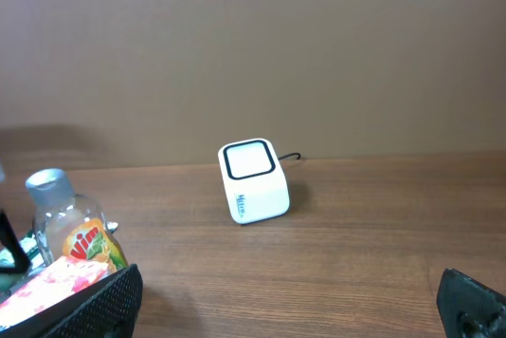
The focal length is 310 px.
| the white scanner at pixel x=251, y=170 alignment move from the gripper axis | Left: 0.060m / down: 0.120m. |
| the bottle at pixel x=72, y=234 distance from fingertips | 0.279m. |
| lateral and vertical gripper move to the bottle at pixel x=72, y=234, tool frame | Left: 0.205m / down: 0.102m. |
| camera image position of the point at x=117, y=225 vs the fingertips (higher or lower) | Higher. |
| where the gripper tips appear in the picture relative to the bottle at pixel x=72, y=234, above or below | Below. |
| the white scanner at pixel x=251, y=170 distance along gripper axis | 0.347m. |
